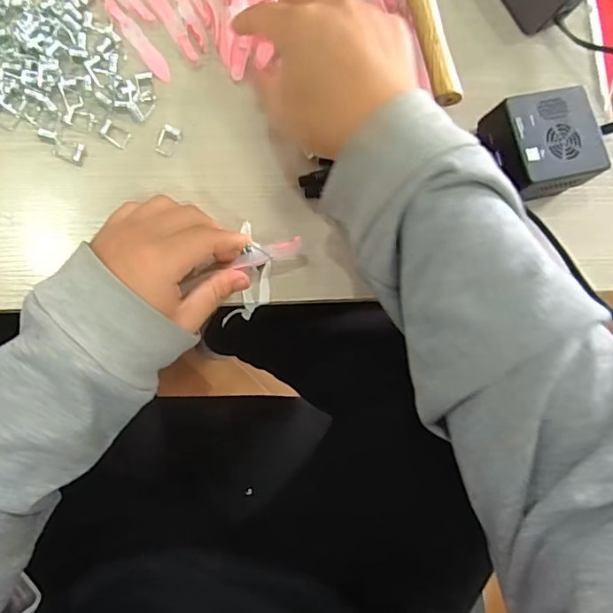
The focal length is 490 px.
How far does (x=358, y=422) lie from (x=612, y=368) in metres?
0.261

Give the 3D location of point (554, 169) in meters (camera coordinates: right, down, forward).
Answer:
(0.187, -0.104, 0.415)

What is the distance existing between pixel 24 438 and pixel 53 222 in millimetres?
167

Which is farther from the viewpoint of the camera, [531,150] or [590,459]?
[531,150]

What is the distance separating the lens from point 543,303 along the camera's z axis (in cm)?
29.0

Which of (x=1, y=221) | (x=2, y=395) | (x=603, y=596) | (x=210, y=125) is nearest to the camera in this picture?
(x=603, y=596)

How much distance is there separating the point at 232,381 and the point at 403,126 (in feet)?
2.869

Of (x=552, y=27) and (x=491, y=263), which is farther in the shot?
(x=552, y=27)

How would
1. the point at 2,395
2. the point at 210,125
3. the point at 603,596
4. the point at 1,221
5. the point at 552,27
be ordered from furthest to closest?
the point at 552,27 > the point at 210,125 > the point at 1,221 > the point at 2,395 > the point at 603,596

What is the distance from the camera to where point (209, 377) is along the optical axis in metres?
1.077

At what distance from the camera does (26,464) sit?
0.283 m

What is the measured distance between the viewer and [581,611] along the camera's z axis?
246mm

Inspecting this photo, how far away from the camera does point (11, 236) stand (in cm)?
34.9

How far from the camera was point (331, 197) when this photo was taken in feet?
1.102

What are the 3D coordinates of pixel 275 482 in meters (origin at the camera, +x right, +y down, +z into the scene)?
(-0.045, 0.235, 0.644)

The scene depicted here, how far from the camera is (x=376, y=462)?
1.617 feet

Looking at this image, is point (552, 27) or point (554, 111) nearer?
point (554, 111)

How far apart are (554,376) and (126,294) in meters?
0.248

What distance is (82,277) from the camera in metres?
0.302

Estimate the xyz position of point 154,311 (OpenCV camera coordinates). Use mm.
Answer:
(-98, 4, 301)

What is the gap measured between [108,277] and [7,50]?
0.222m

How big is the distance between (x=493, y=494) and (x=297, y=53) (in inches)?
11.71

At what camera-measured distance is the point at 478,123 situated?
444mm
